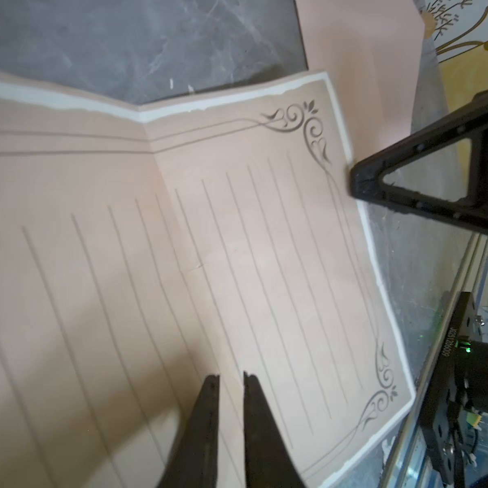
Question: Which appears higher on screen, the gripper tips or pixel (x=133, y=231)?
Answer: pixel (x=133, y=231)

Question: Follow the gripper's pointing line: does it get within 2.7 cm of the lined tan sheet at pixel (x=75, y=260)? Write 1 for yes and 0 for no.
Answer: 0

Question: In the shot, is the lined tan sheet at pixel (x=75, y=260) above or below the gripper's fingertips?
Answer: above

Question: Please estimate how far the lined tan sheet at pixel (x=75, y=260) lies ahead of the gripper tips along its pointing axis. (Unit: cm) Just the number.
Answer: 0.8

